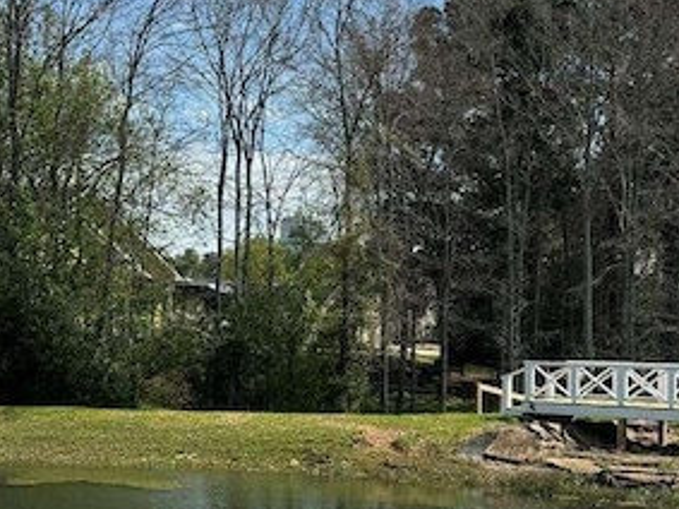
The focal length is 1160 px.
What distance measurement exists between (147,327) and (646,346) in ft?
48.6

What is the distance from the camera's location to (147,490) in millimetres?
20421

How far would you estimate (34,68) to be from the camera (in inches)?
1308

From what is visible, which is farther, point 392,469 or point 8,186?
point 8,186

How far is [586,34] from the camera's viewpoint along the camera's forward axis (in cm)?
3112

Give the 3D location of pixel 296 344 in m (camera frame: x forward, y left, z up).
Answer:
(32.07, 1.17, -2.49)

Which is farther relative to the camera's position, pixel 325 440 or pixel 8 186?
pixel 8 186

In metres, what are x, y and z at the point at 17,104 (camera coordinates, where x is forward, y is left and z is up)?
(32.52, 8.55, 3.97)

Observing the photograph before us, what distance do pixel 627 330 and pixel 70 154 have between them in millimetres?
16148

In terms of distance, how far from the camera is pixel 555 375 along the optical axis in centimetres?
2667

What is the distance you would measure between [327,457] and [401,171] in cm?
1261

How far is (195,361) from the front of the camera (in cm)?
3272

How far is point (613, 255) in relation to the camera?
36.6 m

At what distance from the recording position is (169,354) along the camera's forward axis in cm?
3274

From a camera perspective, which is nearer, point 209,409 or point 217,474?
point 217,474

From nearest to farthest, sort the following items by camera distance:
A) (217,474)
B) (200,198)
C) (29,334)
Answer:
(217,474) → (29,334) → (200,198)

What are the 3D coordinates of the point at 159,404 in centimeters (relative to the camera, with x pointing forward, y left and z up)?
(3193, 485, -409)

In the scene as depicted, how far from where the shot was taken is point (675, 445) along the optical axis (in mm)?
24827

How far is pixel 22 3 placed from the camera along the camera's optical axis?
1278 inches

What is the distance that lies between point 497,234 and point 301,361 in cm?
900

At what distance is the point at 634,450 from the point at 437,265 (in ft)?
39.7

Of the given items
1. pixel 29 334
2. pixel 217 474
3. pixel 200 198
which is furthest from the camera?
pixel 200 198

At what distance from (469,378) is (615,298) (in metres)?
6.09
